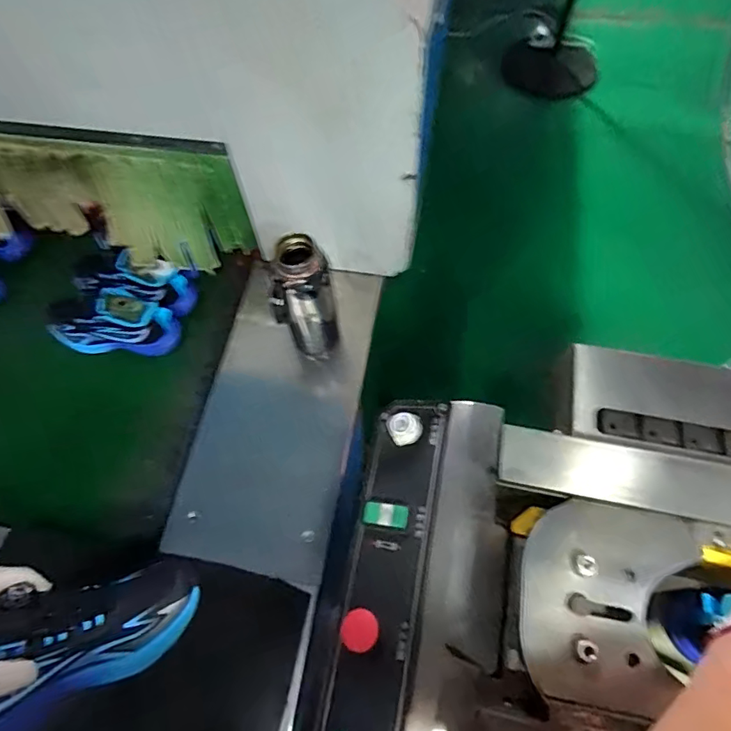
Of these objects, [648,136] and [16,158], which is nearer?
[16,158]

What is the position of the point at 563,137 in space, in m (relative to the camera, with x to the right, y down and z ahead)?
(0.762, -0.877, 1.911)

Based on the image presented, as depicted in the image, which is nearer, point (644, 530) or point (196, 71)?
point (644, 530)

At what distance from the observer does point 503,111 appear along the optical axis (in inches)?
77.38

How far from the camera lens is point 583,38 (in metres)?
2.12

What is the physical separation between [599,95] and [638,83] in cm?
13.6

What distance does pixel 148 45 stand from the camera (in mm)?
636

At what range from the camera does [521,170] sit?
2043 millimetres

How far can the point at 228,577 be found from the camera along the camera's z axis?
680 mm

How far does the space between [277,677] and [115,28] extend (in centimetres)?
84.6

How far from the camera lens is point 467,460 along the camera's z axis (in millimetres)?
590

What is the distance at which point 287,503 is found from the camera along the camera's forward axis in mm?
734

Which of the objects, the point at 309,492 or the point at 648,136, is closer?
the point at 309,492

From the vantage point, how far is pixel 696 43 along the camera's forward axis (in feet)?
5.43

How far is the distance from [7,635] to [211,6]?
66.8cm

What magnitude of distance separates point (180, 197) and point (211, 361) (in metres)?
0.28

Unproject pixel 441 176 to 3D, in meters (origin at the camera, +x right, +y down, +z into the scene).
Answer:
(0.331, -0.828, 2.169)

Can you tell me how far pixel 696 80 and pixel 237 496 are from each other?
1960 mm

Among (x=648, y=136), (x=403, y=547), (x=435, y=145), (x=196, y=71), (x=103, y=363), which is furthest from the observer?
(x=435, y=145)

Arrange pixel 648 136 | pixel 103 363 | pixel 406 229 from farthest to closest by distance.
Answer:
1. pixel 648 136
2. pixel 103 363
3. pixel 406 229

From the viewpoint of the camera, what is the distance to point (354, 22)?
524mm

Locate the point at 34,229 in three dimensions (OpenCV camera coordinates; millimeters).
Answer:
(-622, -255, 934)

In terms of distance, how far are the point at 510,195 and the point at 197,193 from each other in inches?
63.70
